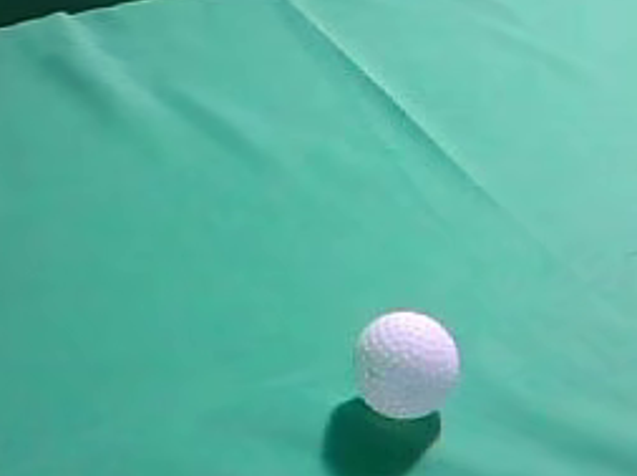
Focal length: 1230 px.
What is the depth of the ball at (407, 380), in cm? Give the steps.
True size ~ 3.8 cm
Edge pixels: (407, 313), (407, 419)
Size in pixels = 419 - 313 = 106 px
Distance from the camera = focal length * true size / size in pixels = 1230 * 3.8 / 106 = 44.1 cm
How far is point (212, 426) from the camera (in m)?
0.47
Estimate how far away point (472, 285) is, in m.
0.52
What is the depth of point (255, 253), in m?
0.55
